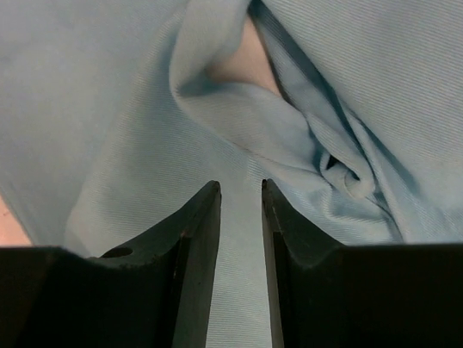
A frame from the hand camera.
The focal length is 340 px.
Input: Under 8 inches from my fingertips to the cloth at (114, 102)? True or false?
Output: true
